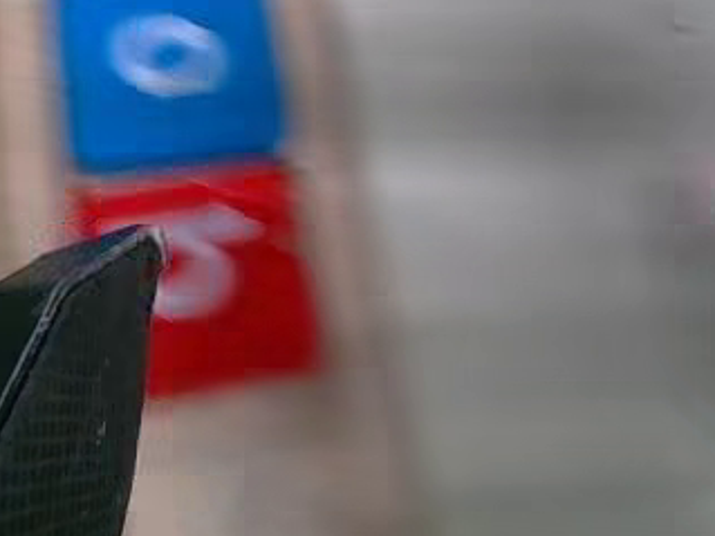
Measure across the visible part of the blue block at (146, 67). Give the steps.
Actual span ≈ 3.2 cm
Edge pixels: (64, 75), (274, 56)
Span in the image = √((274 - 64)² + (75 - 56)²) = 211 px
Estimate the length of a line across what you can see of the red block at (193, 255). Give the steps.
Actual span ≈ 3.1 cm
Edge pixels: (179, 178), (218, 387)
Span in the image = √((218 - 179)² + (387 - 178)²) = 213 px
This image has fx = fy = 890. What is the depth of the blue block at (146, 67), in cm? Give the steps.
Depth = focal length · actual span / span in the image = 890 · 3.2 / 211 = 13.5 cm
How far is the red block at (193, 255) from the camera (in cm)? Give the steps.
Depth = focal length · actual span / span in the image = 890 · 3.1 / 213 = 13.0 cm
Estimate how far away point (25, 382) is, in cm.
6.6
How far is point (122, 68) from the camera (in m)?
0.13
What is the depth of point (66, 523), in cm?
7.2
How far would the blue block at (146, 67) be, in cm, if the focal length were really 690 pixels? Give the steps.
Depth = focal length · actual span / span in the image = 690 · 3.2 / 211 = 10.5 cm
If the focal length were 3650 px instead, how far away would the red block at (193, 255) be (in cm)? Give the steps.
Depth = focal length · actual span / span in the image = 3650 · 3.1 / 213 = 53.1 cm
